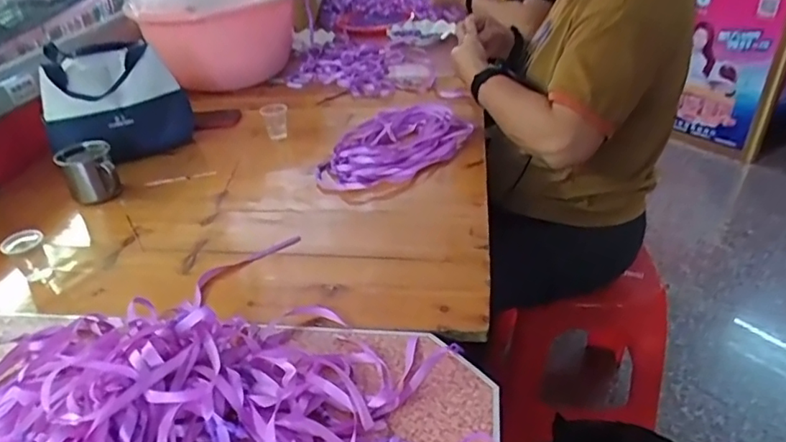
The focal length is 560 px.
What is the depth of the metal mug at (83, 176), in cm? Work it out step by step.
Edges: (78, 143), (96, 204)
Real span ≈ 10.6 cm
Span in the image = √((96 - 78)² + (204 - 143)²) = 64 px
Distance from the camera = focal length · real span / span in the image = 560 · 10.6 / 64 = 92.8 cm
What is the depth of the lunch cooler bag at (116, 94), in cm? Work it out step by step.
Edges: (41, 108), (192, 109)
Real span ≈ 28.5 cm
Span in the image = √((192 - 41)² + (109 - 108)²) = 151 px
Distance from the camera = focal length · real span / span in the image = 560 · 28.5 / 151 = 105.7 cm
